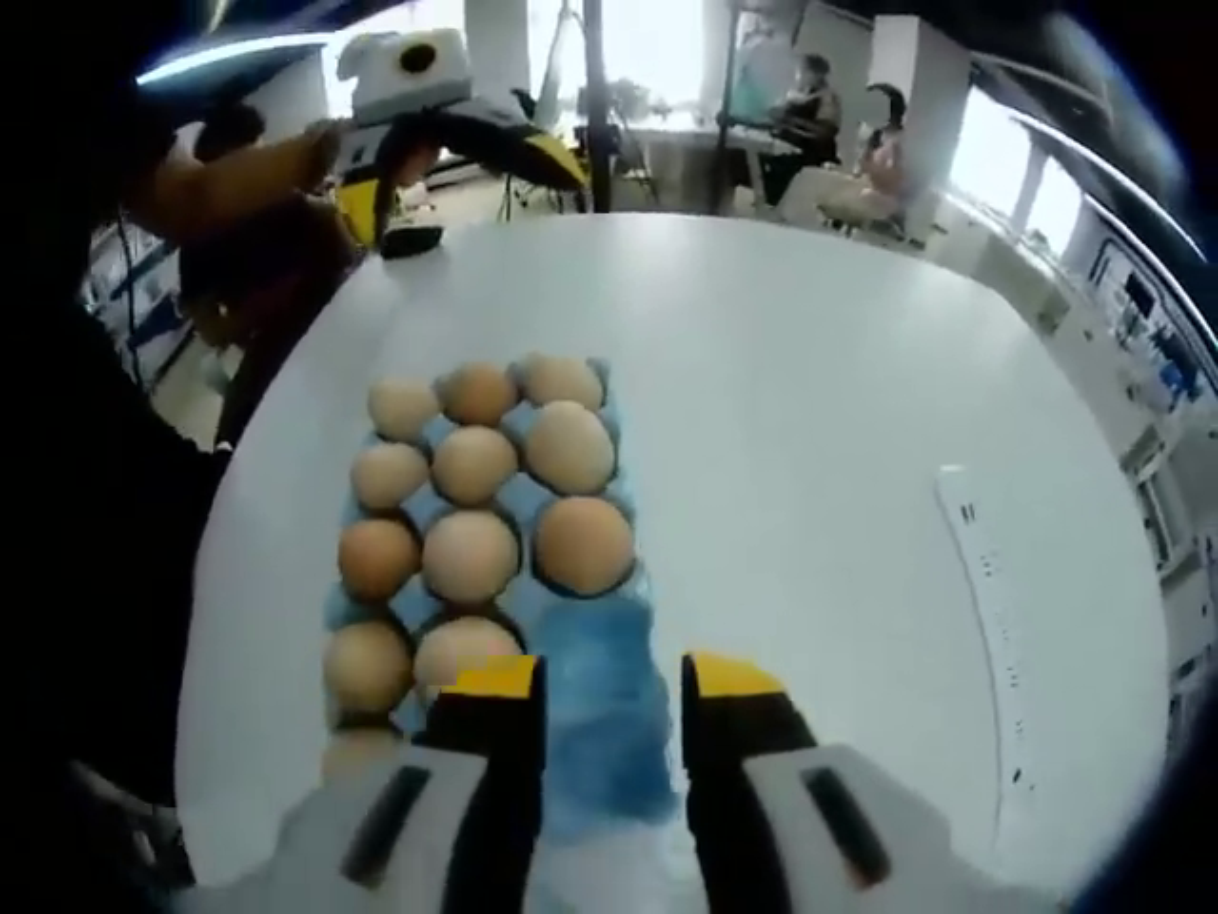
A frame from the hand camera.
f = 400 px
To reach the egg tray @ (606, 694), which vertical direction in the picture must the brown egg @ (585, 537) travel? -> down
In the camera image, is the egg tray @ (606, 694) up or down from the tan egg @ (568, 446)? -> down
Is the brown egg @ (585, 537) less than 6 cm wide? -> Yes.
